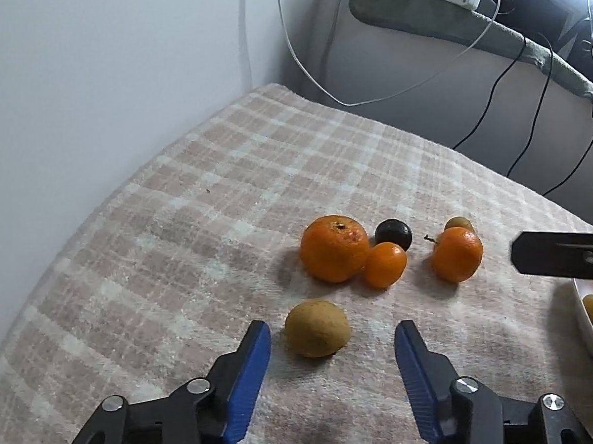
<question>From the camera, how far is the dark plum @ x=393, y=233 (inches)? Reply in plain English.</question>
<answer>8 in from the camera.</answer>
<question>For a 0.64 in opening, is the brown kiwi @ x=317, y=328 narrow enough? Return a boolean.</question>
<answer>false</answer>
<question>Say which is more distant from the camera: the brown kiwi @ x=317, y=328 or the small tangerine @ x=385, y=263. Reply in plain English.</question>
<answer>The small tangerine is farther.</answer>
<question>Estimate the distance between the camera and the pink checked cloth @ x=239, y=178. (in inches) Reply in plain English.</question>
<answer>Around 9 in.</answer>
